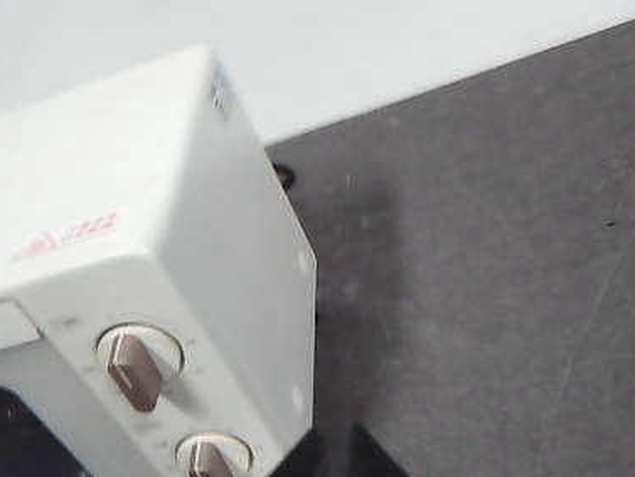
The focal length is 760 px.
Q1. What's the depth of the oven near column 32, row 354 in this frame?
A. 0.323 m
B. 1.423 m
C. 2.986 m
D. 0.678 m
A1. A. 0.323 m

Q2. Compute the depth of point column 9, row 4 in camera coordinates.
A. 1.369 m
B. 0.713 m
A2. B. 0.713 m

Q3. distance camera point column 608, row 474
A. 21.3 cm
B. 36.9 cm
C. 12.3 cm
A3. B. 36.9 cm

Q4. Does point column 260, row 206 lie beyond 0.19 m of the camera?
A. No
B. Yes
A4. B. Yes

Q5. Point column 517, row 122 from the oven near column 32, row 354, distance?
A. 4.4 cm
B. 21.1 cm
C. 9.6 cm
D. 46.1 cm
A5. D. 46.1 cm

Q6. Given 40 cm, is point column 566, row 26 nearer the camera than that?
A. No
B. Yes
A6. A. No

